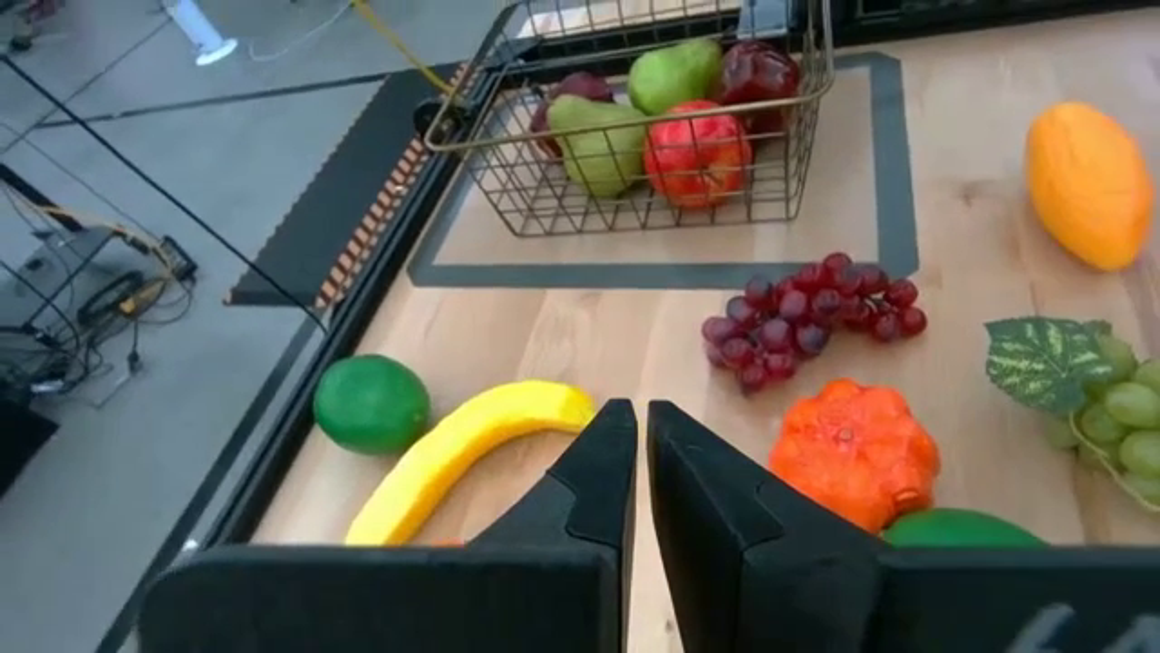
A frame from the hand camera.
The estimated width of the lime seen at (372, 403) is 7.7cm.
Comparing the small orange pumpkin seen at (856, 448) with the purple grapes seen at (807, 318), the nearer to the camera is the small orange pumpkin.
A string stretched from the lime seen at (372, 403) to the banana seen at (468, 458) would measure 7.2cm.
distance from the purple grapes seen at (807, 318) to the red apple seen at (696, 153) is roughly 13.2cm
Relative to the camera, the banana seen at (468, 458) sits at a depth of 37.2cm.
